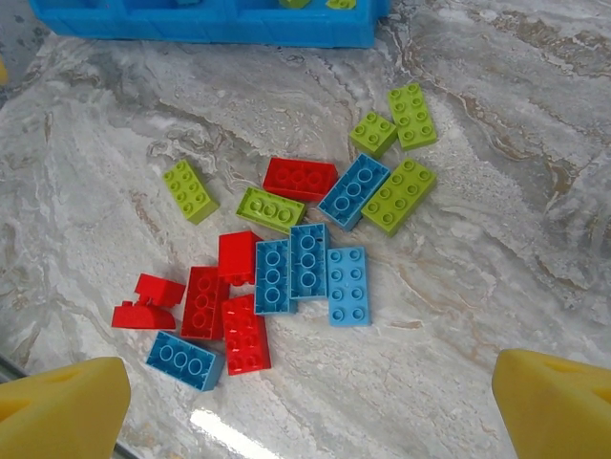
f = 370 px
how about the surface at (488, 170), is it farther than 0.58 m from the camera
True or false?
false

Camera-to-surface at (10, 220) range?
It's 0.467 m away.

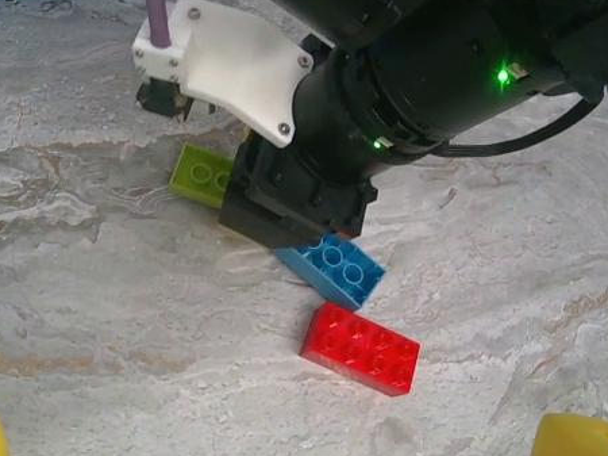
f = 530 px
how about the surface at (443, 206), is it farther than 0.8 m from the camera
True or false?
false

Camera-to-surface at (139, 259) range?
It's 0.302 m away.

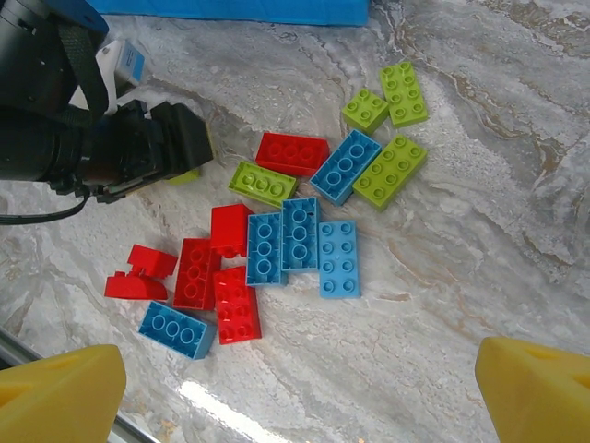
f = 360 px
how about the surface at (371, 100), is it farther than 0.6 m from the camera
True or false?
false

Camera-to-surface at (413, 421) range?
It's 0.267 m away.

